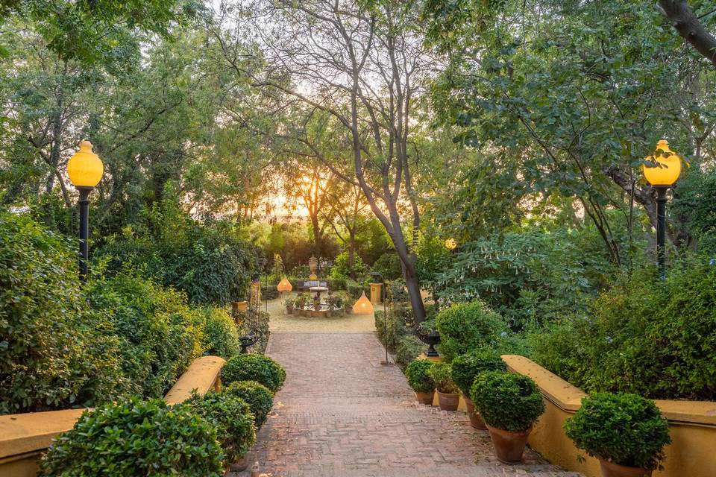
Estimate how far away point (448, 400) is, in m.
7.109
